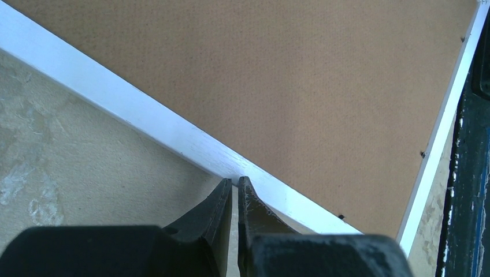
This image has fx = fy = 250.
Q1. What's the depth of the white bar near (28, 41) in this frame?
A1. 4.8 inches

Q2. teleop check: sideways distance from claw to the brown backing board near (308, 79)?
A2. right 2.2 inches

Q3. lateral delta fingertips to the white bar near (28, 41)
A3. left 4.0 inches

